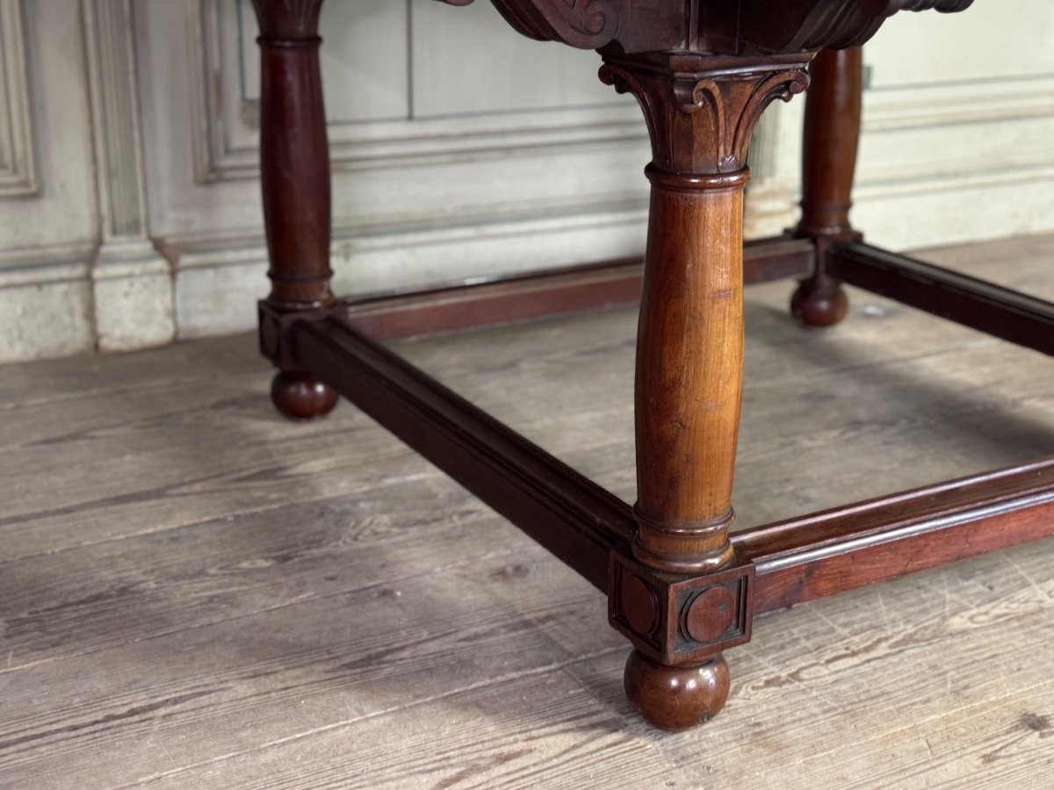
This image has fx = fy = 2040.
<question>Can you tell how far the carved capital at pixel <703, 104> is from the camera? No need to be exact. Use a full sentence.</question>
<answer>Relative to the camera, the carved capital at pixel <703, 104> sits at a depth of 5 ft.</answer>
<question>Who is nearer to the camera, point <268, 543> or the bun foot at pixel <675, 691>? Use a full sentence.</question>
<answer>Of point <268, 543> and the bun foot at pixel <675, 691>, the shallower in depth is the bun foot at pixel <675, 691>.</answer>
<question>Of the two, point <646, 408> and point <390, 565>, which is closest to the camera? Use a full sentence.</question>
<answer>Of point <646, 408> and point <390, 565>, nearest the camera position is point <646, 408>.</answer>
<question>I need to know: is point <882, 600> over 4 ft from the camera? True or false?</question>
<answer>true</answer>
